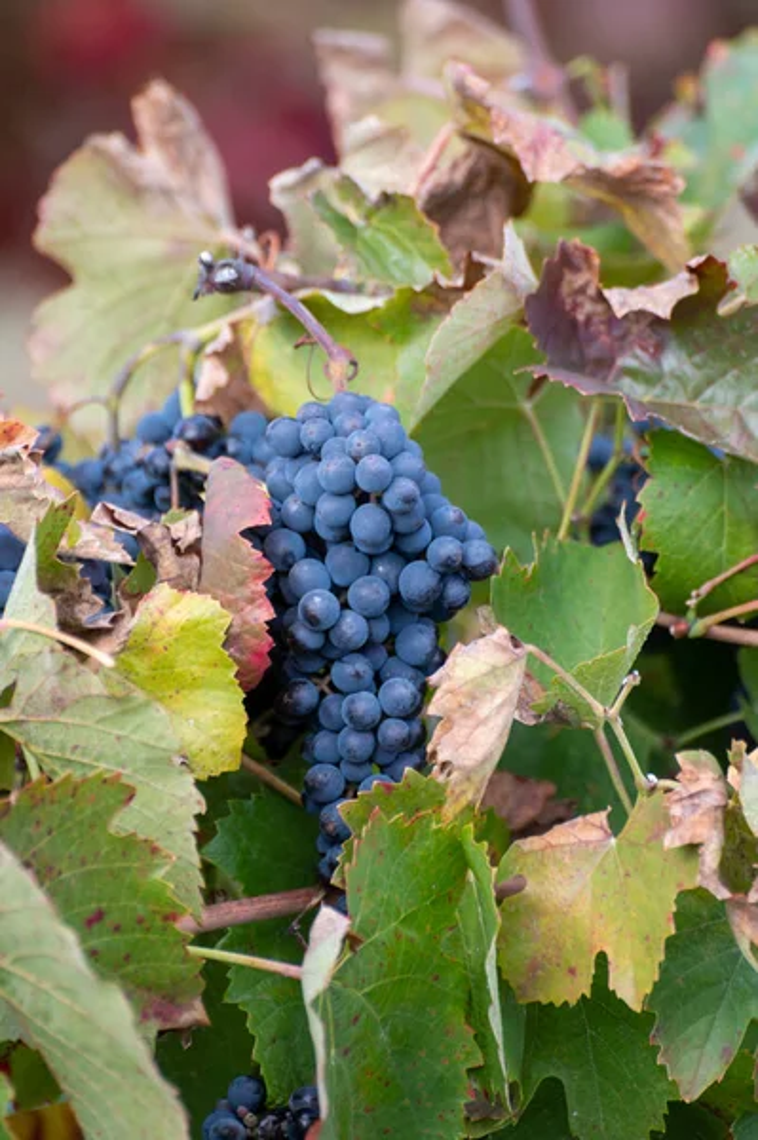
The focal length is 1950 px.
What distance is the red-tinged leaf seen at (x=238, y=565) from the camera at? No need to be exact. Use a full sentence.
Relative to the camera, the red-tinged leaf seen at (x=238, y=565) sits at a depth of 59 centimeters.
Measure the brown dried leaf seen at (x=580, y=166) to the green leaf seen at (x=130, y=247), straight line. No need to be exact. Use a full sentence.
The green leaf seen at (x=130, y=247) lies at a distance from the brown dried leaf seen at (x=580, y=166) of about 21 centimeters.
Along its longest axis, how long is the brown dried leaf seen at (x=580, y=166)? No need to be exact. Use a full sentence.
In real life, the brown dried leaf seen at (x=580, y=166) is about 11 centimeters long.
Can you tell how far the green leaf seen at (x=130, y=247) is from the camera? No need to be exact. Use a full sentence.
From where the picture was taken, the green leaf seen at (x=130, y=247) is about 82 centimeters away.
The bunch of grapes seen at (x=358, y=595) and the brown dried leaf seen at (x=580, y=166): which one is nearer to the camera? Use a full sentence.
Between the bunch of grapes seen at (x=358, y=595) and the brown dried leaf seen at (x=580, y=166), the lens is nearest to the bunch of grapes.
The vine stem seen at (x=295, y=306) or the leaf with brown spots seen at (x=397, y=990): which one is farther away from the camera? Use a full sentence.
Of the vine stem seen at (x=295, y=306) and the leaf with brown spots seen at (x=397, y=990), the one farther from the camera is the vine stem.
